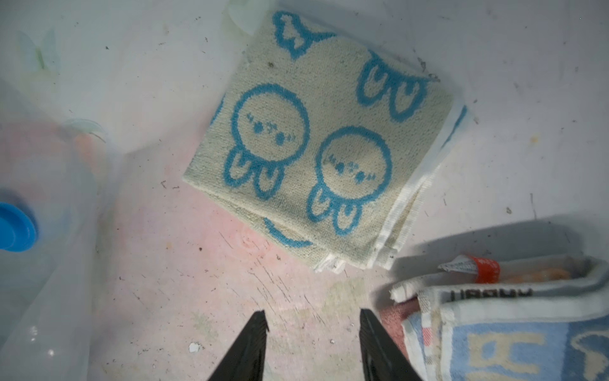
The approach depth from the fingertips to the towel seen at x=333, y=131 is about 7.7 cm.
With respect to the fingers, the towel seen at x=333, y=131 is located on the right.
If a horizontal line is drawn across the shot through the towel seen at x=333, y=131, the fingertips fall below it.
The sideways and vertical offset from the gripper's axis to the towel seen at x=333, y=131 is 1.5 cm to the right and 6.2 cm up.
